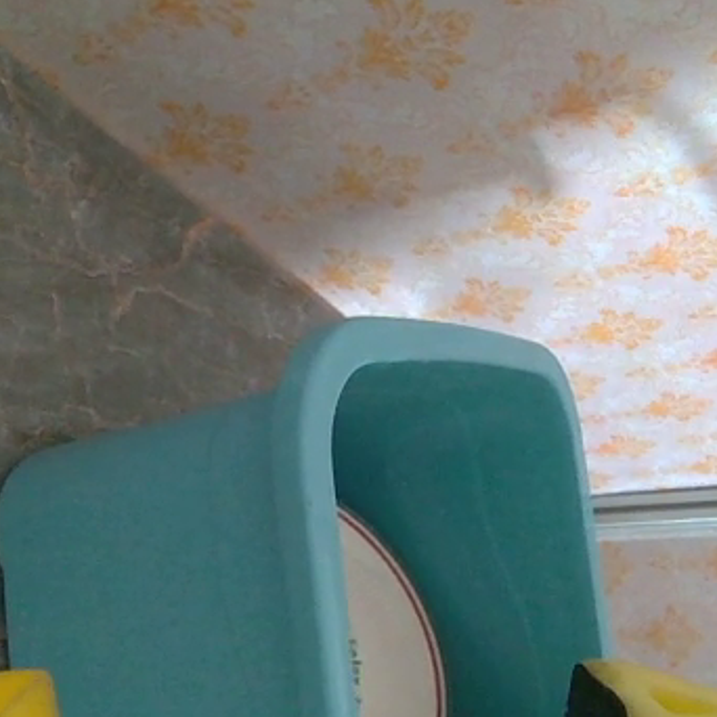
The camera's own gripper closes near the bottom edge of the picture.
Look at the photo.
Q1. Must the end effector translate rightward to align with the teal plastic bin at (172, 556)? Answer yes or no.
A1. no

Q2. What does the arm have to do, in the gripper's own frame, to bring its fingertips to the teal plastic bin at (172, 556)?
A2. 5 centimetres to the left, 9 centimetres down, 15 centimetres forward

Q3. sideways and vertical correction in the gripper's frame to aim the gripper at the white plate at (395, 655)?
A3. 4 centimetres to the right, 22 centimetres down

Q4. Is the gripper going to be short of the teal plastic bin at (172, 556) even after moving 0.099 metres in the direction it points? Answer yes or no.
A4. yes

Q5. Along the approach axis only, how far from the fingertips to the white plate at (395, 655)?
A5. 25 centimetres

